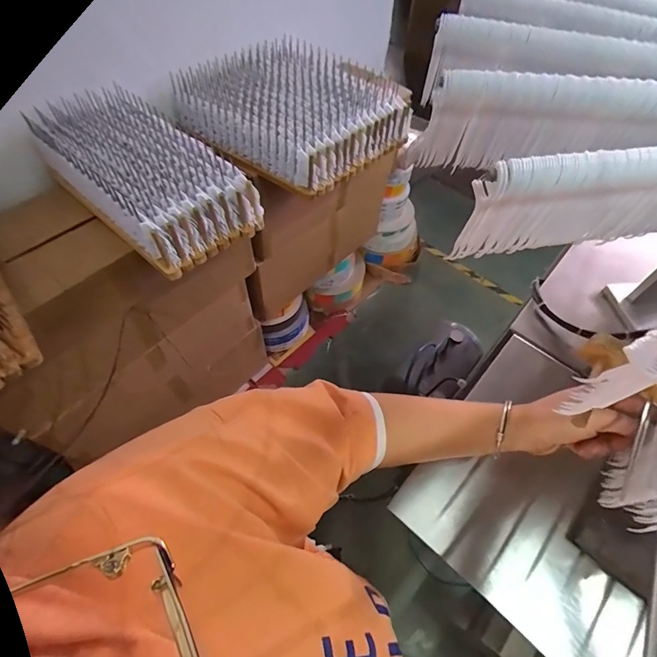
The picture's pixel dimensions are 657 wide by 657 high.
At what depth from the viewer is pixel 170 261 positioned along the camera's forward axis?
0.712 m

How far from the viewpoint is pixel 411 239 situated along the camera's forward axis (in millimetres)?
1783

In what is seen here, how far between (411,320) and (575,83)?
151.2 centimetres

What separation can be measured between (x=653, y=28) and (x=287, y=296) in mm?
1179

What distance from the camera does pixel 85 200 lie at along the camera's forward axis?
73.0cm

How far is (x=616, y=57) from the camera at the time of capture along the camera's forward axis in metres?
0.300

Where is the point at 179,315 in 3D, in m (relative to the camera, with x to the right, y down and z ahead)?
(-0.388, -0.034, 0.981)

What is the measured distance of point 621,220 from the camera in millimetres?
242

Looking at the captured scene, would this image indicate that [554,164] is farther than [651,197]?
No

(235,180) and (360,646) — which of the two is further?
(235,180)

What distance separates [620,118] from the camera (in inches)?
10.34

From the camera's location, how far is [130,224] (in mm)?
706

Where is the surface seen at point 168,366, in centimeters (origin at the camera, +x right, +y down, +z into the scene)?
(-44.2, 10.7, 104.3)

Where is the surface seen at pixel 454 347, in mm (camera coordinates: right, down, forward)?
(451, 68, 1345)

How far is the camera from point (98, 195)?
704 mm

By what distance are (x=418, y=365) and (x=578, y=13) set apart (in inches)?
32.41

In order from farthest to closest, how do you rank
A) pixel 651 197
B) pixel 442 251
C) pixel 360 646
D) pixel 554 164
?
pixel 442 251 > pixel 360 646 > pixel 651 197 > pixel 554 164

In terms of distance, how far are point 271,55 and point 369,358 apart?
116.9 centimetres

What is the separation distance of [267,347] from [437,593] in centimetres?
102.5

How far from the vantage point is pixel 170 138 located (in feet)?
2.507

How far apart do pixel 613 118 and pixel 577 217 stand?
0.097m

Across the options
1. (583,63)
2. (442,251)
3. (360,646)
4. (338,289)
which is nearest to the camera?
(360,646)

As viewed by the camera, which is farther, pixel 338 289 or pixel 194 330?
pixel 338 289
